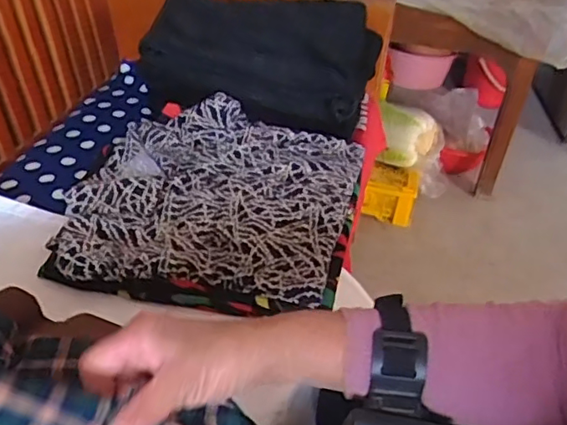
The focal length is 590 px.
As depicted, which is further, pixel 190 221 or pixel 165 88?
pixel 165 88

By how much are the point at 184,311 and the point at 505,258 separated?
960 millimetres

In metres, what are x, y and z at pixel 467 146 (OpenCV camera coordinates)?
(0.483, -0.173, 1.542)

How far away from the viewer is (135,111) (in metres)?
0.95

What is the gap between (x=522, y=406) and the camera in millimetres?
389

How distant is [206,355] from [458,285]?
0.99 meters

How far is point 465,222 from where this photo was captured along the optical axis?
4.524 feet

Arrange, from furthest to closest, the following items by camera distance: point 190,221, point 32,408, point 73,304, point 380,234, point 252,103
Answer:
point 380,234
point 252,103
point 190,221
point 73,304
point 32,408

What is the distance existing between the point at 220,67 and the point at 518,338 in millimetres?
634

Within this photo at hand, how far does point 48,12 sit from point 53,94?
4.87 inches

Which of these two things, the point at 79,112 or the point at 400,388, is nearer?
the point at 400,388

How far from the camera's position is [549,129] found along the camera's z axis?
6.093ft

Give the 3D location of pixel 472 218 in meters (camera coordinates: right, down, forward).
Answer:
(0.451, 0.015, 1.403)

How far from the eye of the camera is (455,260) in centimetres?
127.7

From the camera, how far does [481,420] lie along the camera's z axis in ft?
1.31

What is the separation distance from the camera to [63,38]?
36.91 inches

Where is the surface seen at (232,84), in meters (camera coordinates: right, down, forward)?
(-0.076, -0.191, 0.879)

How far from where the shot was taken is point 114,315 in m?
0.60

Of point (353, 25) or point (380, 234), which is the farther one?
point (380, 234)

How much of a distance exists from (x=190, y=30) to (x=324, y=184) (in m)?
0.39

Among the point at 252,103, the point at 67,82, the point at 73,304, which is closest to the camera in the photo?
the point at 73,304

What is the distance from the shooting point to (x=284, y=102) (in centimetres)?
87.4

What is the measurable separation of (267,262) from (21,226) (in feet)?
1.01
